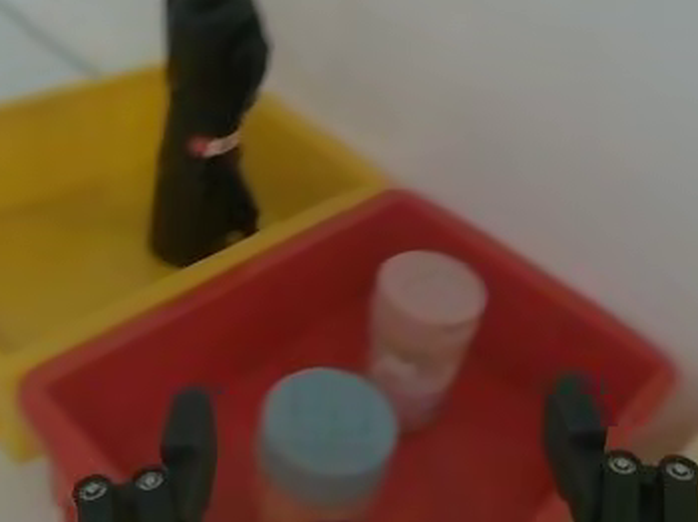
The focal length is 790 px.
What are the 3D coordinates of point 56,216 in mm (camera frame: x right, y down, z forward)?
(-173, -27, 462)

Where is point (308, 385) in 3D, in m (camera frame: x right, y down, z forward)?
(-0.015, 0.046, 0.295)

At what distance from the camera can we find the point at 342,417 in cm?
28.8

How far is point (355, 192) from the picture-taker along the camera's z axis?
428 millimetres

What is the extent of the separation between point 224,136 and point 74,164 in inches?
5.08

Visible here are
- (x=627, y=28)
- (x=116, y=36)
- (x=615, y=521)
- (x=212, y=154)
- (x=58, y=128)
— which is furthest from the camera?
(x=116, y=36)

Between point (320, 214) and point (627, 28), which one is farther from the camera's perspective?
point (320, 214)

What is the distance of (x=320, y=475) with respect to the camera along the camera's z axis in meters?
0.271

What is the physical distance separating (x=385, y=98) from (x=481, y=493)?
0.705ft

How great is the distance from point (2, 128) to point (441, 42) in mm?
242

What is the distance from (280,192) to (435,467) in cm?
19.5

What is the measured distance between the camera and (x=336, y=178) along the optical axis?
45.2 centimetres

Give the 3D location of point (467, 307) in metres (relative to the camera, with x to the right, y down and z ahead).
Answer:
(0.053, 0.021, 0.351)

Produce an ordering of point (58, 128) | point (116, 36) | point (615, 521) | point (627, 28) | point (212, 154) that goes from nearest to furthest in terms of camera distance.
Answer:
point (615, 521), point (627, 28), point (212, 154), point (58, 128), point (116, 36)

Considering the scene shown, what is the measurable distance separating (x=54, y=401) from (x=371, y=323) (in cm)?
14.0

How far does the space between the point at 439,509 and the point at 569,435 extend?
8.51 inches

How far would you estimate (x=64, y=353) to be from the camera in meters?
0.302

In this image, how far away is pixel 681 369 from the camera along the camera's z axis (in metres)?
0.383

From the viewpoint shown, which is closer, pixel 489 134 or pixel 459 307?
pixel 459 307

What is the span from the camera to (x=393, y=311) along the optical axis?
34.7 centimetres

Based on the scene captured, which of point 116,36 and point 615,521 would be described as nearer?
point 615,521

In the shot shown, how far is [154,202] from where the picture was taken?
0.435 metres

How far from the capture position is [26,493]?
33.0cm
